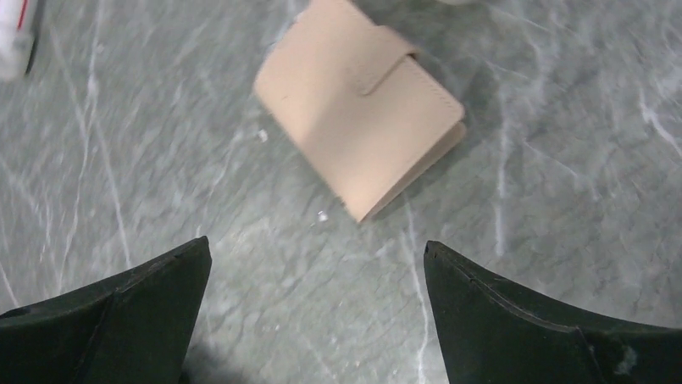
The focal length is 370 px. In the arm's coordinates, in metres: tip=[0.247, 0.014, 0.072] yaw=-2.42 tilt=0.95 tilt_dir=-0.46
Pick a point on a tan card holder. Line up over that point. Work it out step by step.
Tan card holder: pixel (366, 114)
Spot straight below the gripper: (374, 233)
Offset right in the image ~ 0.005 m, after correcting for the viewing angle (in raw pixels, the point is left of the landing spot)
Offset up in the image ~ 0.063 m
Image right, in the arm's axes = (cos(yaw), sin(yaw)) = (cos(-2.42), sin(-2.42)) = (-0.751, -0.661)
Image up, in the arm's axes = (-sin(yaw), cos(yaw)) = (0.661, -0.751)
Move = offset right * image right + offset up * image up = 0.005 * (-0.751, -0.661) + 0.063 * (0.661, -0.751) = (0.038, -0.051) m
Goal = tip + move = (0.247, 0.014) + (0.038, -0.051) = (0.285, -0.037) m
Distance to move = sqrt(0.038**2 + (-0.051)**2) = 0.064 m
Already lined up (within 0.02 m)? 0.064 >= 0.02, so no
